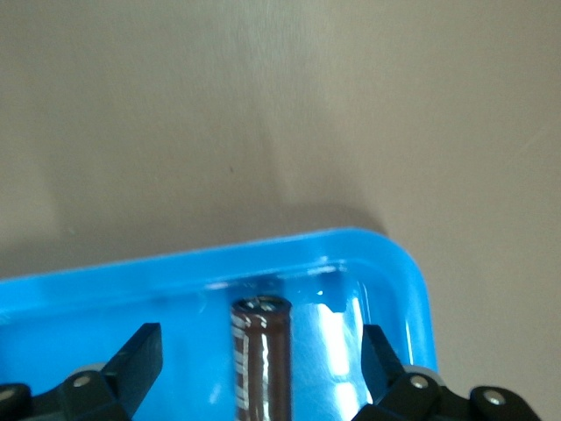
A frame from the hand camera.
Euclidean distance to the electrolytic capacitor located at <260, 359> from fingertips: 0.012 m
